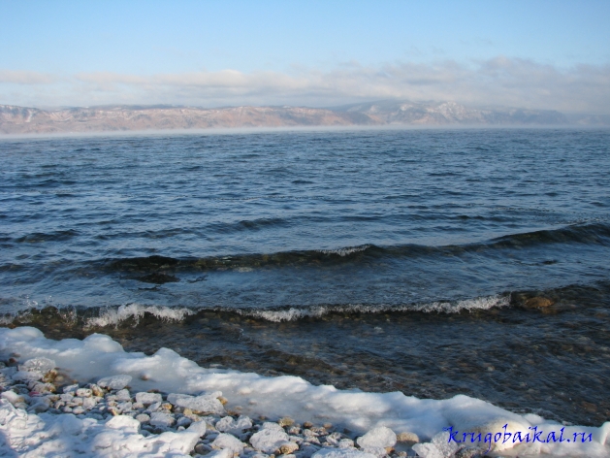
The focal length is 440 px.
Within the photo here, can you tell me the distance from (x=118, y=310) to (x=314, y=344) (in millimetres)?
4000

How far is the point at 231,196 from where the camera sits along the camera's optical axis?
70.4 feet

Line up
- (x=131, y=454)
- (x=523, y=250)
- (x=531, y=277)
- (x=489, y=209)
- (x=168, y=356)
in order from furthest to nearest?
(x=489, y=209), (x=523, y=250), (x=531, y=277), (x=168, y=356), (x=131, y=454)

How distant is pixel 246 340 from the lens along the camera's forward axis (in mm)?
7583

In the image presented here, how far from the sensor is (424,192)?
2176 centimetres

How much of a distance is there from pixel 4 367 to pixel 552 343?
8.35 m

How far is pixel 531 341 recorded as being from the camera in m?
7.28

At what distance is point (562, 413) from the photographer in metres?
5.35

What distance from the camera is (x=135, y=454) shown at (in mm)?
4103

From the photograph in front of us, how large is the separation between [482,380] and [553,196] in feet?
56.6

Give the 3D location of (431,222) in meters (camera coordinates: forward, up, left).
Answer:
(15.53, 0.22, -4.44)

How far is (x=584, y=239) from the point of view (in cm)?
1330

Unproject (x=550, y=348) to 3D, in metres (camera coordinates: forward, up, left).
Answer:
(7.01, -1.90, -3.90)

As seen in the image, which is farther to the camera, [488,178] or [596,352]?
[488,178]

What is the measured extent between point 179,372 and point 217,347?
1.11 meters

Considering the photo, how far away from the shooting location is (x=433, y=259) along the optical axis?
11629mm

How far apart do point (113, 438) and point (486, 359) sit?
5.26 m

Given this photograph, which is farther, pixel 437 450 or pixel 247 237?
pixel 247 237

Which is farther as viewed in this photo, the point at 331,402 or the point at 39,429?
the point at 331,402

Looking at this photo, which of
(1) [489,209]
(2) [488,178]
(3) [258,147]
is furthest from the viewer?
(3) [258,147]

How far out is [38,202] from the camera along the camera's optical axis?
68.3 feet

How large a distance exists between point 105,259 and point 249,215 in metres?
6.04

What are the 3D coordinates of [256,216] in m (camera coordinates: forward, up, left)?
(16.53, 0.46, 1.82)
